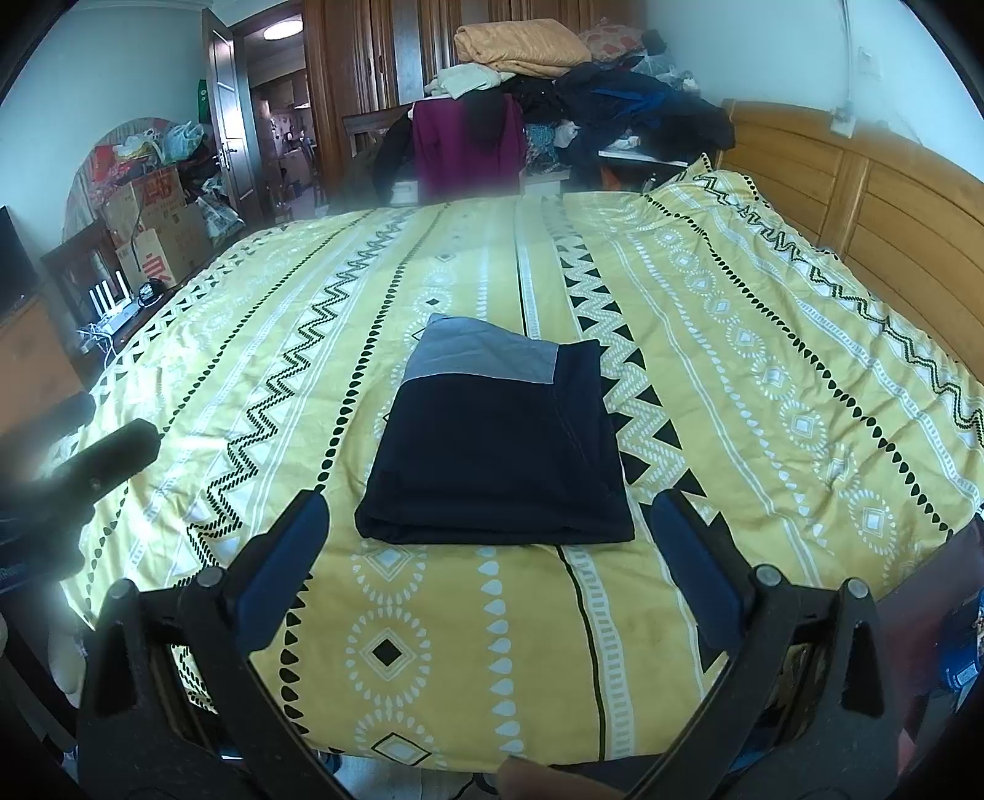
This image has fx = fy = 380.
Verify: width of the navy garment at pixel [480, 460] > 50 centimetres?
nope

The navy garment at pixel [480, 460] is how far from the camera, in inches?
14.5 inches or so.

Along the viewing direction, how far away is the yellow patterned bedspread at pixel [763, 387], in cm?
Approximately 45.0 centimetres.

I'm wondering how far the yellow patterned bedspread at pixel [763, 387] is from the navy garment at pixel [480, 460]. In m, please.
Somewhere around 0.430 metres.

